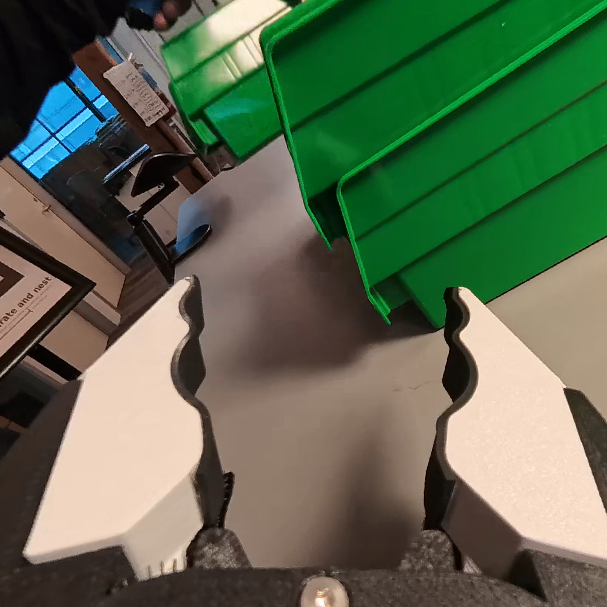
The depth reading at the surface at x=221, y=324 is 37 cm.
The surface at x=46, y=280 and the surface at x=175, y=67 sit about 49 cm from each other.
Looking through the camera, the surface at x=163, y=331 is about 10 cm away.
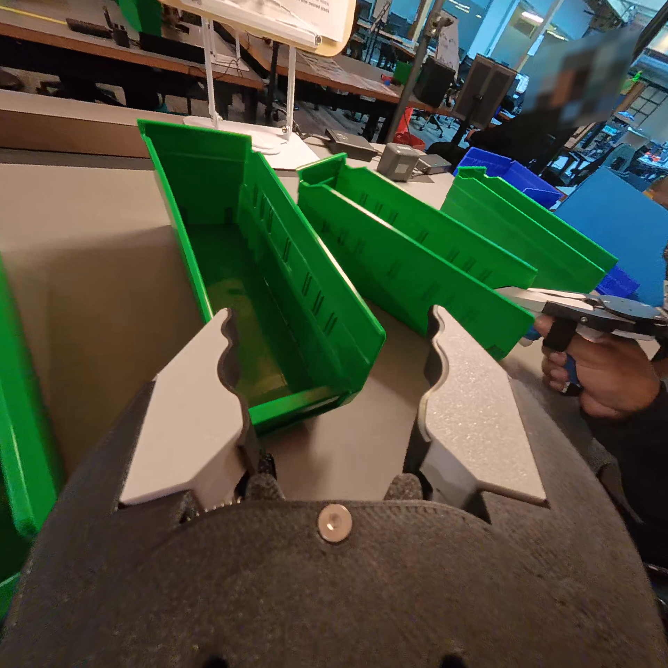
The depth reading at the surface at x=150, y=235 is 31 cm.
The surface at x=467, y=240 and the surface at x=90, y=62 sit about 172 cm from each other.
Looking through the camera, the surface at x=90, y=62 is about 114 cm away.
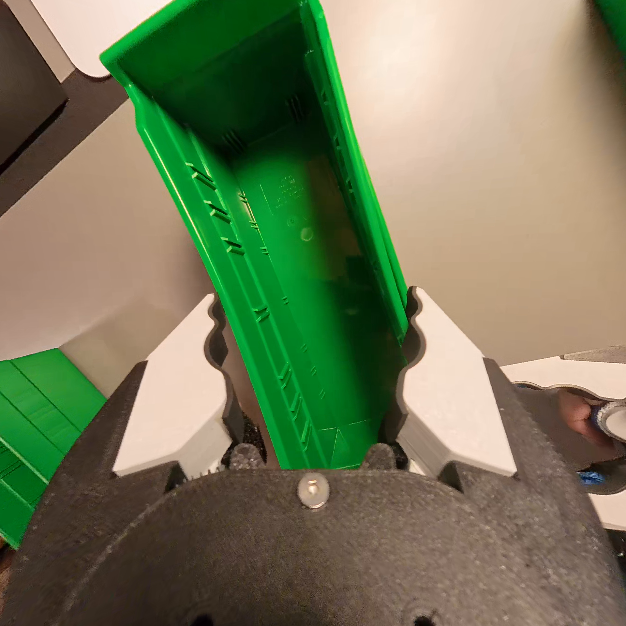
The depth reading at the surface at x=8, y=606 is 4 cm.
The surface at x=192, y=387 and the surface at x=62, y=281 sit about 35 cm from each other.
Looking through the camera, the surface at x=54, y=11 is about 23 cm away.
